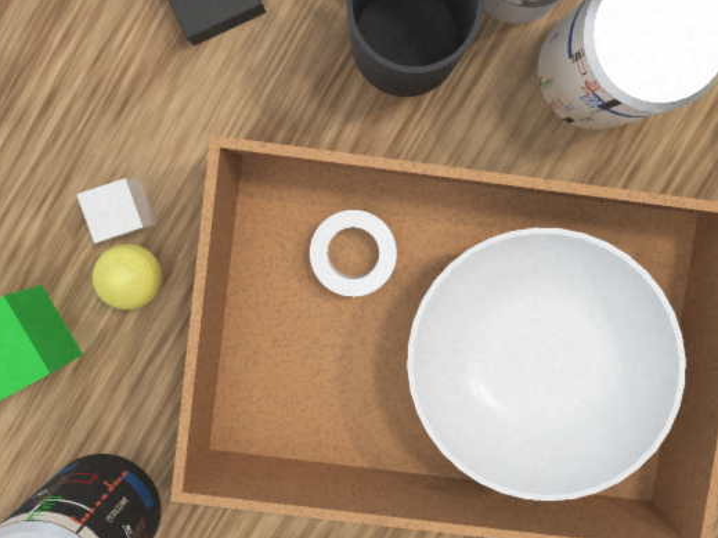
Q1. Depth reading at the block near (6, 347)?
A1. 44.0 cm

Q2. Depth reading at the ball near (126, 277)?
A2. 44.7 cm

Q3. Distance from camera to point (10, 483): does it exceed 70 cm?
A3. no

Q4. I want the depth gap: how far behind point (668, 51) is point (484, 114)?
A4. 11.2 cm

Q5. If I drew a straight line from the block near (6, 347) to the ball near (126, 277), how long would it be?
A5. 7.7 cm

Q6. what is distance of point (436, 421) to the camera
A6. 42.6 cm

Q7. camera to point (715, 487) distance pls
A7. 41.8 cm

